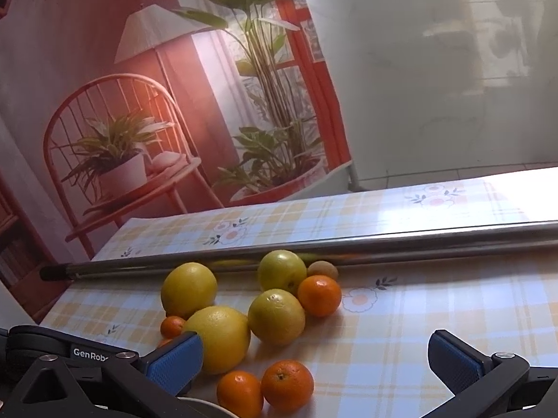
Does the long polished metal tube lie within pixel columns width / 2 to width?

yes

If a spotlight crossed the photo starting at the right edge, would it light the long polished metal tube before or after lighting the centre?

before

